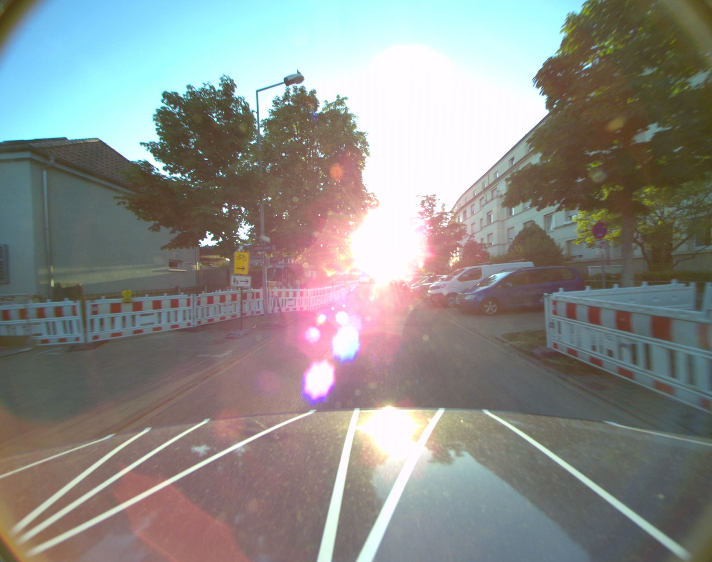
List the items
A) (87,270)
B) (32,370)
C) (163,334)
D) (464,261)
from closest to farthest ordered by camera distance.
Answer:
1. (32,370)
2. (163,334)
3. (87,270)
4. (464,261)

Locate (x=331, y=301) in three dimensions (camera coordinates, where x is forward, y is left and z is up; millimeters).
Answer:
(15311, 1602, -1097)

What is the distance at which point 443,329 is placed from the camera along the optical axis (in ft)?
25.0

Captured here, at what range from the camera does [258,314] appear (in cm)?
957

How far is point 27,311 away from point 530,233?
26.9 metres

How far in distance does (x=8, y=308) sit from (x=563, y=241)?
30.2 metres

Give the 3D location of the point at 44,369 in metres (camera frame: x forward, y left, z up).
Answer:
(4.88, 6.11, -1.68)

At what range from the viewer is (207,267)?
18.9 meters

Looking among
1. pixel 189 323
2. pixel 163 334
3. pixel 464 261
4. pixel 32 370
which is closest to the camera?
pixel 32 370

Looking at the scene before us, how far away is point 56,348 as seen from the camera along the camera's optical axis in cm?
568

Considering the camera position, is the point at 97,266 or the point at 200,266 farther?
the point at 200,266

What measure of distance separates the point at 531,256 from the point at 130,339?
2171 centimetres

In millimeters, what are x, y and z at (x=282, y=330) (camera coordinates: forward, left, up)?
(8128, 2426, -1515)

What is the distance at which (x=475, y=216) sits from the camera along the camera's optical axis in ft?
131

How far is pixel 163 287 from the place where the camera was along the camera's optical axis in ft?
46.5

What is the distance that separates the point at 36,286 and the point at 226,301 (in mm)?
6913

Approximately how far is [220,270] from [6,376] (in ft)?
42.9

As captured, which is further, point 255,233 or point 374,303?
point 255,233

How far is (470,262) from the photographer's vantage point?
31254 mm

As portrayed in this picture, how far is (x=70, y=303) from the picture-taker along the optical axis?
8059mm

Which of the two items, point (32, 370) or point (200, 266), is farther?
point (200, 266)

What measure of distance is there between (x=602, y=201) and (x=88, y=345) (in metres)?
12.3

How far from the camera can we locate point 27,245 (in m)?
8.63
